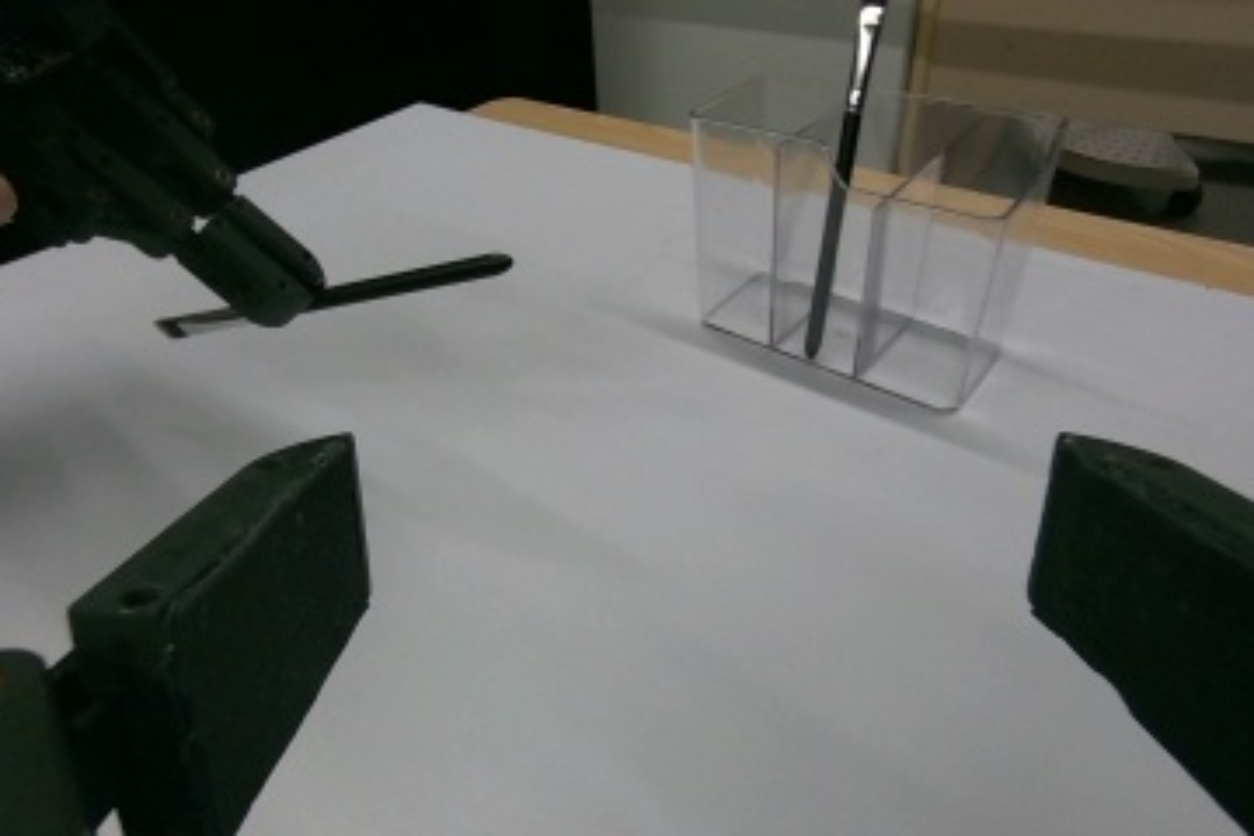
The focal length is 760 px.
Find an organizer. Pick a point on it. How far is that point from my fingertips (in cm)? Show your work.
Where the fingertips would meet: at (688, 461), depth ≈ 11.2 cm
Organizer: at (956, 158), depth ≈ 30.0 cm
Forward = object depth - fingertip depth = 30.0 - 11.2 = 18.8 cm
Right of the fingertips ≈ 12.1 cm
Down from the fingertips ≈ -10.9 cm
Distance = sqrt(forward^2 + right^2 + down^2) = sqrt(18.8^2 + 12.1^2 + (-10.9)^2) = 24.9 cm
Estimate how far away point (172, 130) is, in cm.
24.6
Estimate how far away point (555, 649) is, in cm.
23.7
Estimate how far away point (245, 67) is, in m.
1.14
